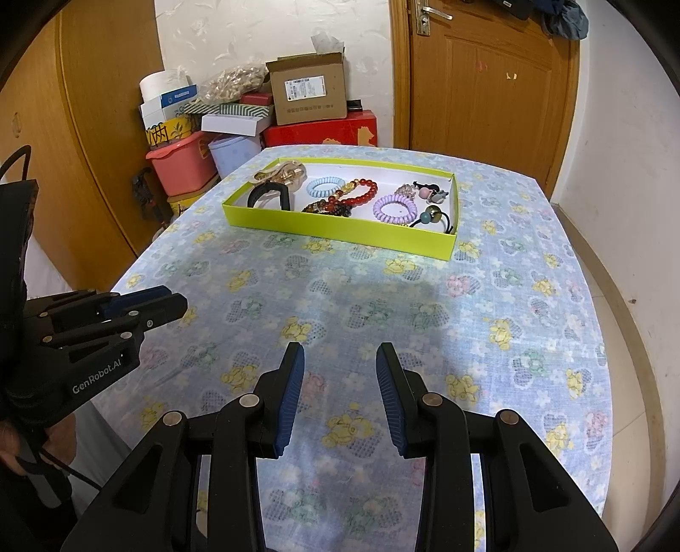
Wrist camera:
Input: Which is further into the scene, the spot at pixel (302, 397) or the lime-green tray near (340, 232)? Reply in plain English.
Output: That would be the lime-green tray near (340, 232).
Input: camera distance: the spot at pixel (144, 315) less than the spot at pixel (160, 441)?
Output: No
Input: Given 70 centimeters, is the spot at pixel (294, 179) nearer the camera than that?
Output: Yes
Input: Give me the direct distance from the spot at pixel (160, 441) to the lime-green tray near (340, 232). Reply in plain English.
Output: Around 24.2 centimeters, point to point.
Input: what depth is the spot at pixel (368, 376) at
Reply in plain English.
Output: It's 17.6 centimeters away.
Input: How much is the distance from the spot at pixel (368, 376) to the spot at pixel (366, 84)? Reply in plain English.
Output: That's roughly 102.3 centimeters.
